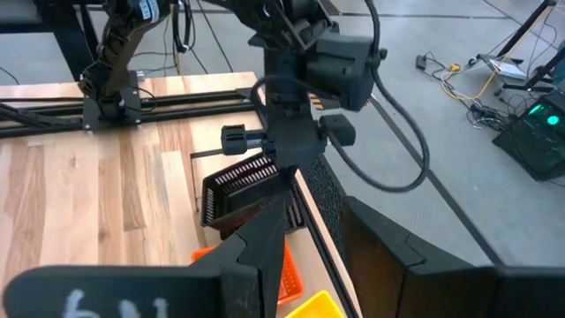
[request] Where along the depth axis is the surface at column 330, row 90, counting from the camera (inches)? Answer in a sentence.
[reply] In this image, the depth of the surface at column 330, row 90 is roughly 12.4 in.
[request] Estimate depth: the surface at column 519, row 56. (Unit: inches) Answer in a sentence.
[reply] The distance from the camera to the surface at column 519, row 56 is 128.0 in.
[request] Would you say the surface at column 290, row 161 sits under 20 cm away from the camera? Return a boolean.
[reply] False
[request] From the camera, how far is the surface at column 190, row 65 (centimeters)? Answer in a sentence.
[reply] The depth of the surface at column 190, row 65 is 199.4 cm.
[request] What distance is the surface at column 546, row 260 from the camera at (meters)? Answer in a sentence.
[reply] From the viewpoint of this photo, the surface at column 546, row 260 is 1.762 m away.
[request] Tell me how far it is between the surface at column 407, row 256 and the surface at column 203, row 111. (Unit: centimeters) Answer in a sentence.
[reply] The vector from the surface at column 407, row 256 to the surface at column 203, row 111 has a length of 77.9 cm.
